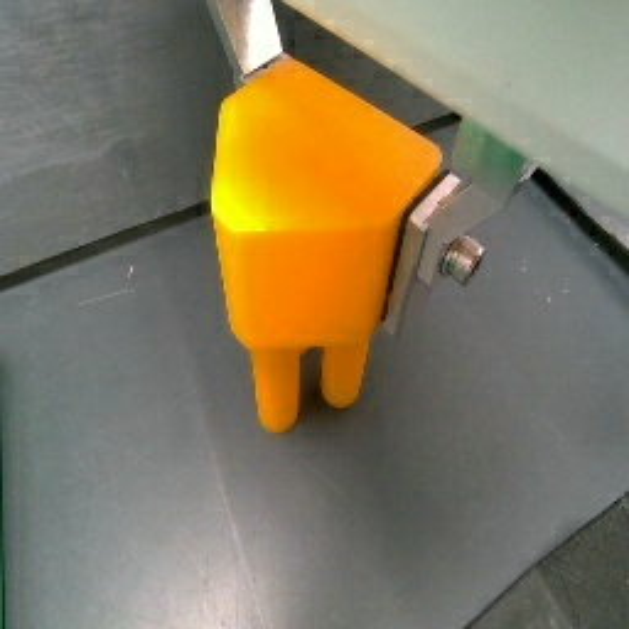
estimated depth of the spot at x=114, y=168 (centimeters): 21.9
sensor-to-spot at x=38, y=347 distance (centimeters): 19.6
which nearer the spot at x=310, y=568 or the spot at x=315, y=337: spot at x=315, y=337
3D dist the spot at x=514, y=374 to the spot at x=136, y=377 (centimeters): 19.1
